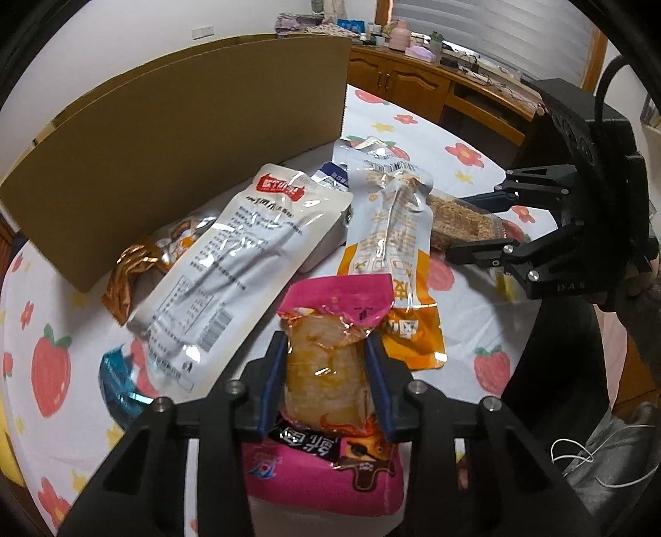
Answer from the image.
Query: Between the pink packet @ (331, 372) and the white pouch @ (240, 264), what's the distance? A rough figure will do.
Result: 87 mm
Query: Compare the depth of the white pouch @ (240, 264) and the pink packet @ (331, 372); which is closer to the camera?
Result: The pink packet
Query: Camera-to-spot at pixel (207, 330) range? A rough figure will do.
Result: 133 mm
Query: what depth is the spot at pixel (443, 324) at
A rough figure will do.
Result: 157 mm
